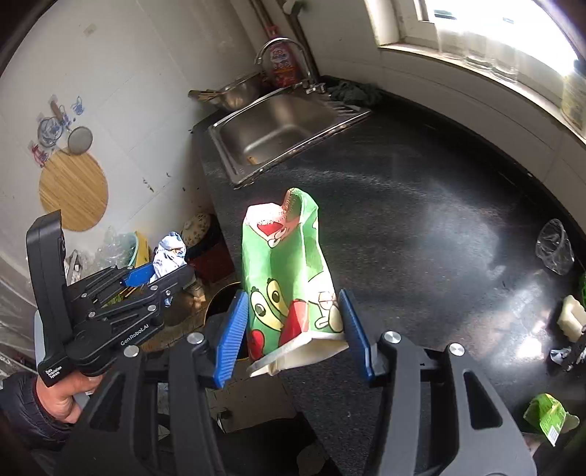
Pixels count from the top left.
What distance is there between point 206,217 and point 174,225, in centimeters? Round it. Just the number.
26

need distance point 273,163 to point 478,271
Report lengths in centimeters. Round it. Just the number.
45

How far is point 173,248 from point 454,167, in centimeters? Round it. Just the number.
47

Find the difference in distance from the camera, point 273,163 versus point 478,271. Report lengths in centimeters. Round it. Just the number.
25

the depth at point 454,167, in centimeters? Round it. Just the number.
33

